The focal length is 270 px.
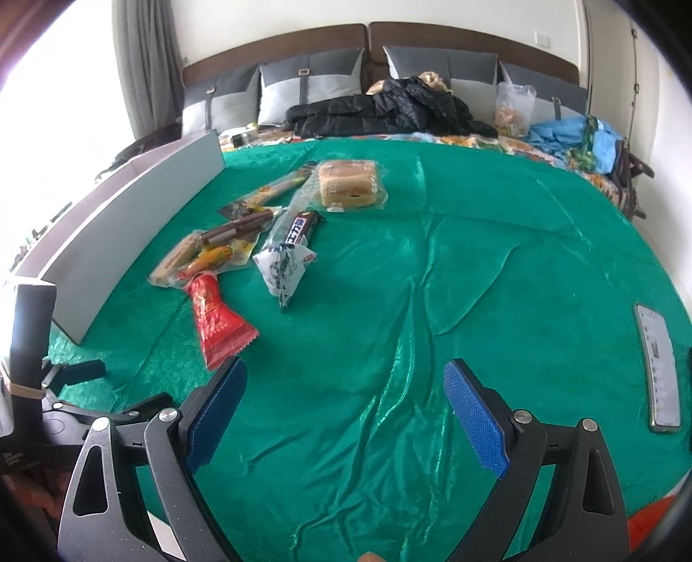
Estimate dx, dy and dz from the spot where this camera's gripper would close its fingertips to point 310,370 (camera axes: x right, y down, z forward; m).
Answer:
(-0.024, 0.023, 0.054)

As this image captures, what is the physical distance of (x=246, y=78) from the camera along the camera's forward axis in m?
1.113

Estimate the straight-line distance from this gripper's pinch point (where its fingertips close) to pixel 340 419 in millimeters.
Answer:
56

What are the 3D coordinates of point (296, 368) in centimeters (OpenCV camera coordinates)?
(-3.3, 6.0, 18.4)

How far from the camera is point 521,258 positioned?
0.243m

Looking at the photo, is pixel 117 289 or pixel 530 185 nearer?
pixel 117 289

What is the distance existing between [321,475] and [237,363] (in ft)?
0.290

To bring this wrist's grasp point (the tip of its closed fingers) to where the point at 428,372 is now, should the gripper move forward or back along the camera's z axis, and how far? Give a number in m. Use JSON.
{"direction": "forward", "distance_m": 0.044}

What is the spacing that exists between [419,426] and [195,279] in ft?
0.747

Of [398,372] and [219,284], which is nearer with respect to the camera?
[398,372]

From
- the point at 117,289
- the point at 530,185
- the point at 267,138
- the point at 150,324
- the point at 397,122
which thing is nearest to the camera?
the point at 150,324

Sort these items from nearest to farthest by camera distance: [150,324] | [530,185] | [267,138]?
[150,324]
[530,185]
[267,138]

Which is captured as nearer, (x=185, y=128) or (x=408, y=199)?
(x=408, y=199)

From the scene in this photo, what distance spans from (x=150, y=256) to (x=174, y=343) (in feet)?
0.632

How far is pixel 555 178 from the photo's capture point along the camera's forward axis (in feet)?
1.340

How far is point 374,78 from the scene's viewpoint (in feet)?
3.573

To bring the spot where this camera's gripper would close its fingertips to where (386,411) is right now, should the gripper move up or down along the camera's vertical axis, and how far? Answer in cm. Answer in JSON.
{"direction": "down", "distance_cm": 4.4}

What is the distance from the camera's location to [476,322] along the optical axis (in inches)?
7.72

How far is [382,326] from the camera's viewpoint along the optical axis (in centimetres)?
20.5

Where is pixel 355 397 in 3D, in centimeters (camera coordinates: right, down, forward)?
(0.9, 7.4, 16.6)

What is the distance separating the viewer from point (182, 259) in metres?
0.275

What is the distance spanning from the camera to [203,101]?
115.0cm

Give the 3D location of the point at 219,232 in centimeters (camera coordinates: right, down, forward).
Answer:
(-14.4, -6.2, 28.4)

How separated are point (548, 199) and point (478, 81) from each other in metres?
1.043

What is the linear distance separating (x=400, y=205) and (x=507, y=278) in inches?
6.58

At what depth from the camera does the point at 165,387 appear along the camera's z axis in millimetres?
174

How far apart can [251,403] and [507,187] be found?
0.467 metres
